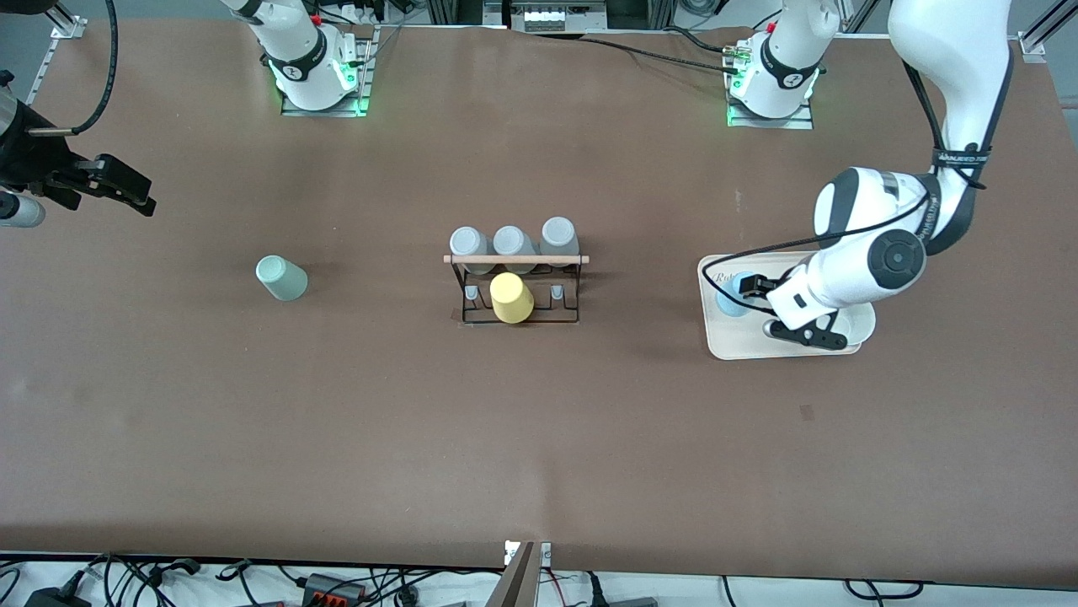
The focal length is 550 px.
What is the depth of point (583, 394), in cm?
106.2
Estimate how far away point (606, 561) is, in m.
0.965
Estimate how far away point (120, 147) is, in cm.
124.2
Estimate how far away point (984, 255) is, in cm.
115.5
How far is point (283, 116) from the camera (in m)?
1.268
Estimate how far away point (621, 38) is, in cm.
133.9
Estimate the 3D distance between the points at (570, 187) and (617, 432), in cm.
53.1
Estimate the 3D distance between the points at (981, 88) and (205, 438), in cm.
129.9
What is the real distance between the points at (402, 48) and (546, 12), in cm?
109.5
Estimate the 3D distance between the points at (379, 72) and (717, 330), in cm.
97.8
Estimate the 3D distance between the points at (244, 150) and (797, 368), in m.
1.273
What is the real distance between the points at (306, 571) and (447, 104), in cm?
100.3
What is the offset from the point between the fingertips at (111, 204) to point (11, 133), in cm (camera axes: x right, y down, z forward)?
1.6, -4.2, -14.3
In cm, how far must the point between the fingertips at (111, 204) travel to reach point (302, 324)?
46.8
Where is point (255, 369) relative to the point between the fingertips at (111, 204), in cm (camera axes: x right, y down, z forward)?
-3.3, 25.0, 40.4
